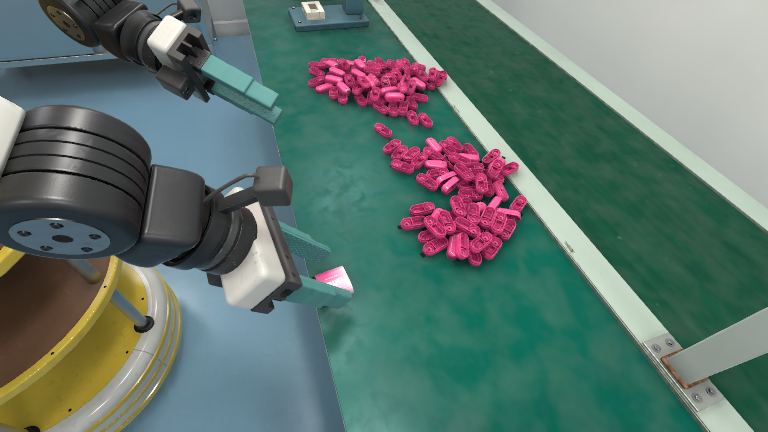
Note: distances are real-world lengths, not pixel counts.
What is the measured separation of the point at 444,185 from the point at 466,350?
10.18 inches

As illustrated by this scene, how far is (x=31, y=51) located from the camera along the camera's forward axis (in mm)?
1761

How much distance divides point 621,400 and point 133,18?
0.734 m

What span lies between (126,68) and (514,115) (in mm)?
2395

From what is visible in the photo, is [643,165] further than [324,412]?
No

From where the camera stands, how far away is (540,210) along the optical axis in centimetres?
57.2

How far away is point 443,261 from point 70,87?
8.136ft

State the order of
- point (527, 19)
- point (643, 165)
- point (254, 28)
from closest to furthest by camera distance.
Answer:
point (643, 165) → point (254, 28) → point (527, 19)

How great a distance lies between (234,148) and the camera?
1.752m

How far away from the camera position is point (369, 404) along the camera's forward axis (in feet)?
1.248

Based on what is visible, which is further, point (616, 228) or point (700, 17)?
point (700, 17)

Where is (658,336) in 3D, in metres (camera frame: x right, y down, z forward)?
(0.338, 0.149, 0.443)

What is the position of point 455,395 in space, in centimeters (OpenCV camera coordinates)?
(7.8, 19.6, 39.2)

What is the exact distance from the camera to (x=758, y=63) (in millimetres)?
694

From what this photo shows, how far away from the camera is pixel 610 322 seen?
45.9 centimetres

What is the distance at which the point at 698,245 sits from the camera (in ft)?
1.806

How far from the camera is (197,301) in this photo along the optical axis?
123.3cm

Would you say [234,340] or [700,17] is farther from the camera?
[234,340]

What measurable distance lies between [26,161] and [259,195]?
12.3 centimetres

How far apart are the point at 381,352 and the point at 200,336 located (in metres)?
0.974

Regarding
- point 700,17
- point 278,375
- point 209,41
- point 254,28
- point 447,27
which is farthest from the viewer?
point 209,41

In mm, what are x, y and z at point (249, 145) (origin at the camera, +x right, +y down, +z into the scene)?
(-665, -348, 1773)

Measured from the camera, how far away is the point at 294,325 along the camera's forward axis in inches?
47.25
